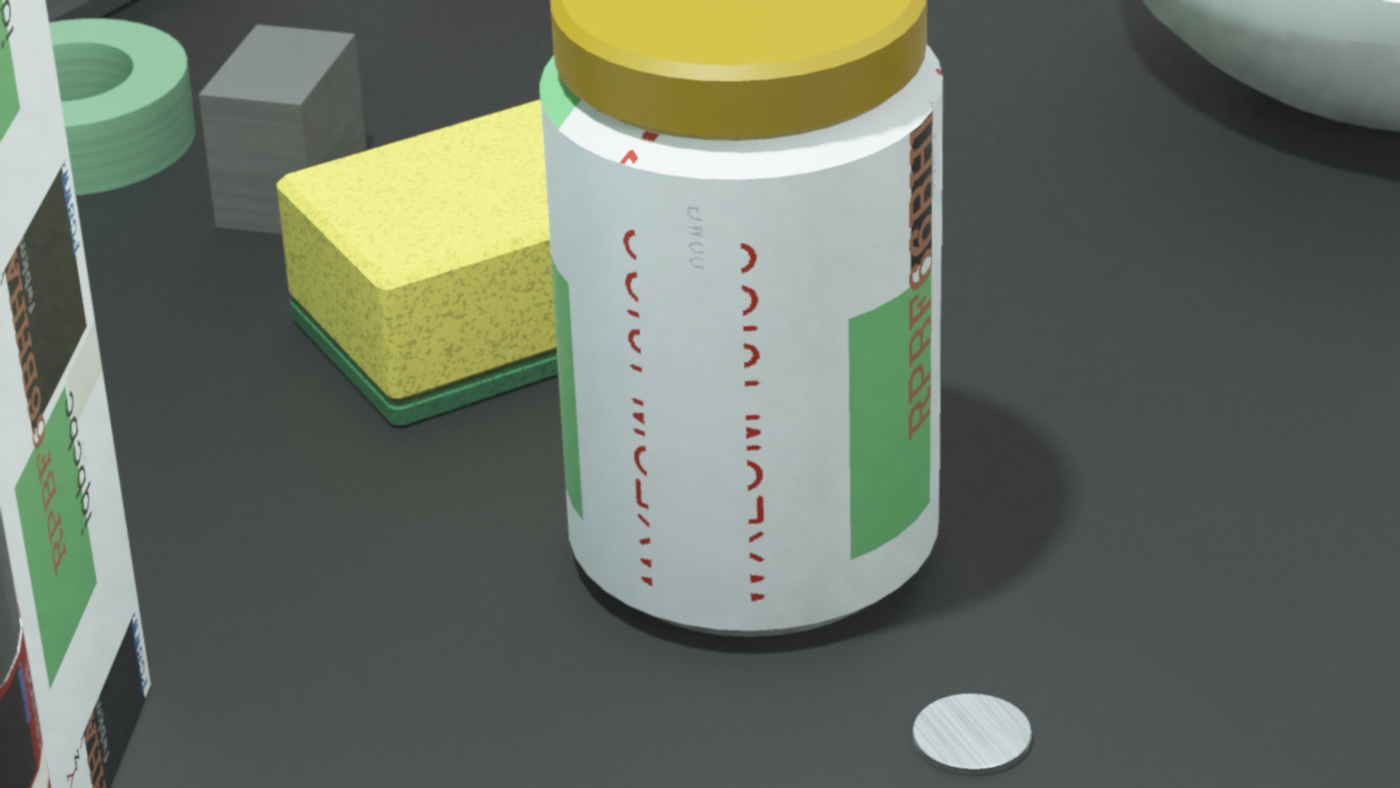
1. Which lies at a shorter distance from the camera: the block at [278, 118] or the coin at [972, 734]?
coin
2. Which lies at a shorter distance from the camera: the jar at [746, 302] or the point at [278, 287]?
jar at [746, 302]
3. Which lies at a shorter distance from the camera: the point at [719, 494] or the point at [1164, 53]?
point at [719, 494]
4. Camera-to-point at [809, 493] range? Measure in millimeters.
627
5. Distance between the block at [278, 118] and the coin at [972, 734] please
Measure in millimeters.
248
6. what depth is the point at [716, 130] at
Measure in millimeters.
587
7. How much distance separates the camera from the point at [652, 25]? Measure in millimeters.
596
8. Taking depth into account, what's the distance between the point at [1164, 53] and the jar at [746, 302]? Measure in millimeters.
284
